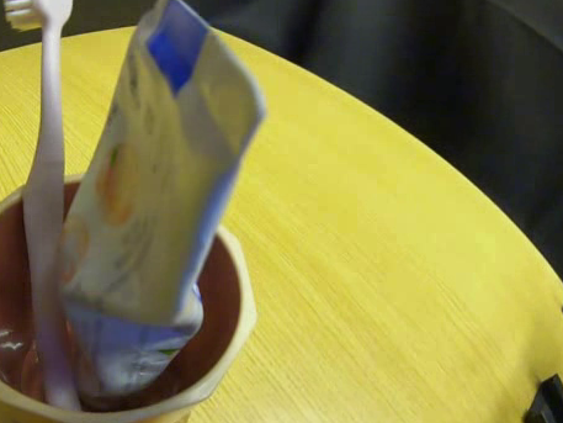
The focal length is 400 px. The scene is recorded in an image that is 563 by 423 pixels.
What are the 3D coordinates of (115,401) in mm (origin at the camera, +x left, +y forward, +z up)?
(42, 89, -59)

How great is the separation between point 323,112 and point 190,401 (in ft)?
1.321

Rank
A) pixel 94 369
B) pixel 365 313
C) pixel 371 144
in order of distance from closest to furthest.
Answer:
pixel 94 369 → pixel 365 313 → pixel 371 144

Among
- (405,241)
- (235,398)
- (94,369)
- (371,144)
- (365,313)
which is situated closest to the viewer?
(94,369)

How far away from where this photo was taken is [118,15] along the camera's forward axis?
451mm

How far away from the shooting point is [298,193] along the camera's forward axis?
314 mm

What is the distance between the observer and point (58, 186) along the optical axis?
0.309ft

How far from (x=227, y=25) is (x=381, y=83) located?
33.7cm

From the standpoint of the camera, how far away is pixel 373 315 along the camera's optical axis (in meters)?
0.255

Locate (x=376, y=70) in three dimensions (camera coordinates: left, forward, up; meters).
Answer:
(-0.224, 0.757, 0.318)

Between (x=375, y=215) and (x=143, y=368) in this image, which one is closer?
(x=143, y=368)

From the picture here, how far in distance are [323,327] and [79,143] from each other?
23.3cm

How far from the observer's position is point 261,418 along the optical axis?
0.178m

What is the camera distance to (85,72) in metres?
0.362

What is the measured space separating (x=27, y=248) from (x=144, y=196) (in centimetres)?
5.3

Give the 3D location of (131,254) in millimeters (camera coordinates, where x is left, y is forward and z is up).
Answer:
(27, 67, -9)

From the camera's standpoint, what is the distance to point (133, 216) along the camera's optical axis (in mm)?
68

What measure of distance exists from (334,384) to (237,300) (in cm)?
14.5

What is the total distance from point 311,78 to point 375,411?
1.426 feet

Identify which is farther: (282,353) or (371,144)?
(371,144)

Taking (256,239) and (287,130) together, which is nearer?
(256,239)

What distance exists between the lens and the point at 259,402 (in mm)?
184

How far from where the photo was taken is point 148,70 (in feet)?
0.214
